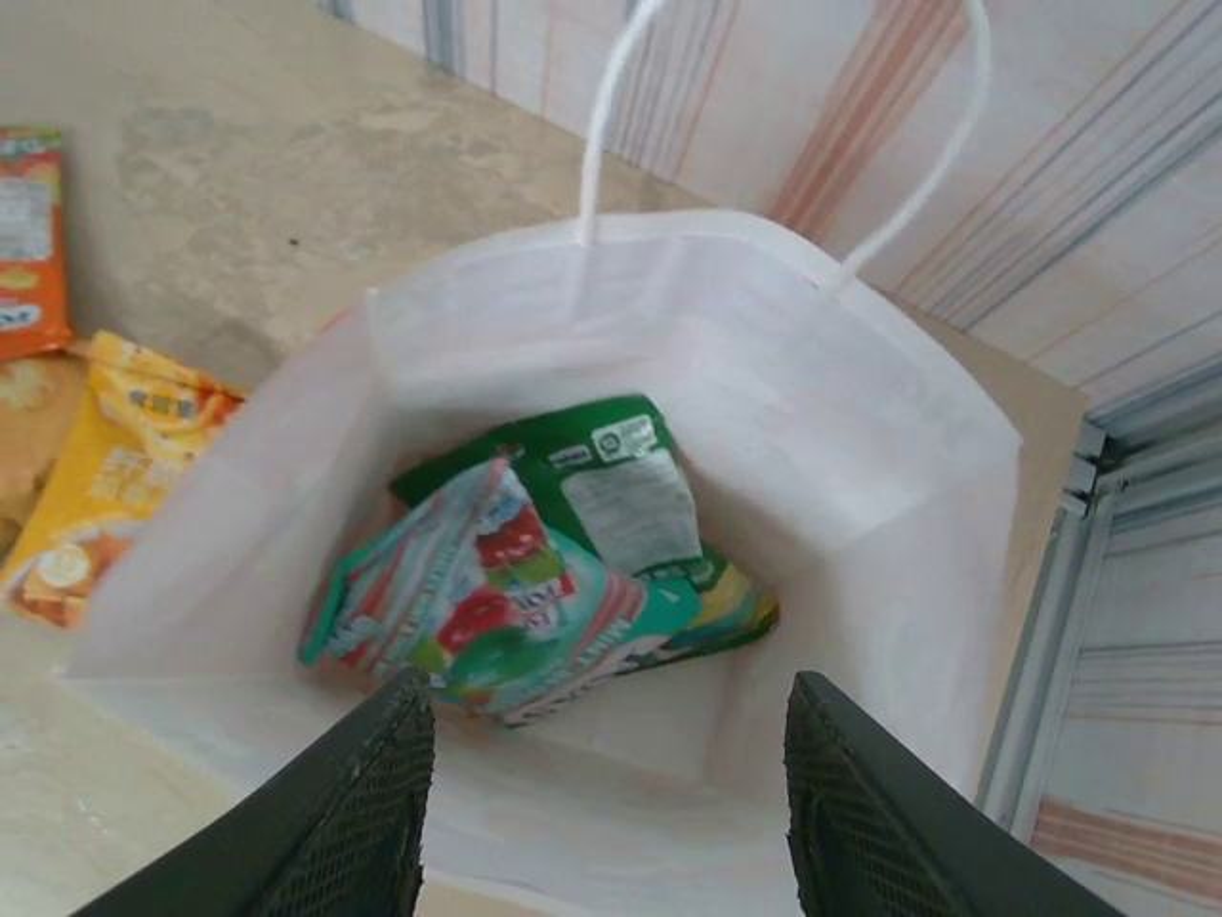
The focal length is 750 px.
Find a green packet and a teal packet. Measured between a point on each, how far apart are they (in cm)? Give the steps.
Green packet: pixel (619, 497), depth ≈ 34.4 cm
Teal packet: pixel (478, 604), depth ≈ 31.7 cm
Gap across the image ≈ 7.4 cm
Depth gap = 34.4 − 31.7 = 2.7 cm
Distance = √(gap across the image² + depth gap²) = √(7.4² + 2.7²) = 7.9 cm
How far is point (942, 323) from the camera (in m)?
0.52
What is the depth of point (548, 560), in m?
0.32
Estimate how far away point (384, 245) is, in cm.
48.1
